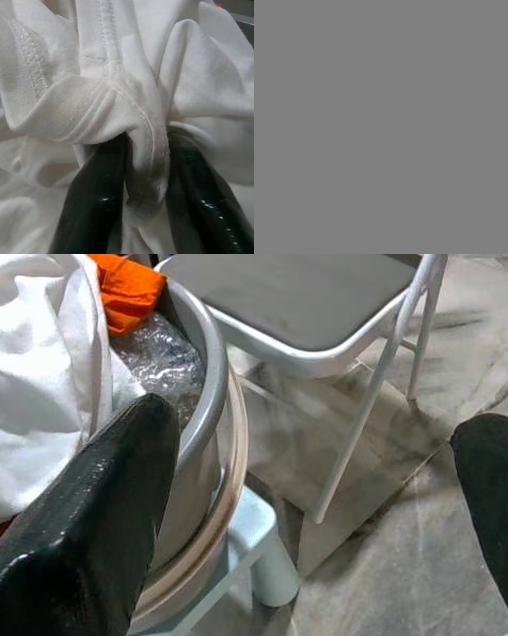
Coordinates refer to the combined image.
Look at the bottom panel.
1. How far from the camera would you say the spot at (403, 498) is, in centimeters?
Approximately 90.2 cm.
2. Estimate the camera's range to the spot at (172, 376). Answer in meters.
Approximately 0.386 m.
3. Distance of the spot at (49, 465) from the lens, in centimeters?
Approximately 28.4 cm.
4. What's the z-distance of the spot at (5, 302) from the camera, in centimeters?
Approximately 30.8 cm.
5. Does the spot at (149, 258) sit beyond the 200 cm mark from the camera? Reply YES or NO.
NO.
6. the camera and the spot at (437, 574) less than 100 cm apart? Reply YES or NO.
YES.
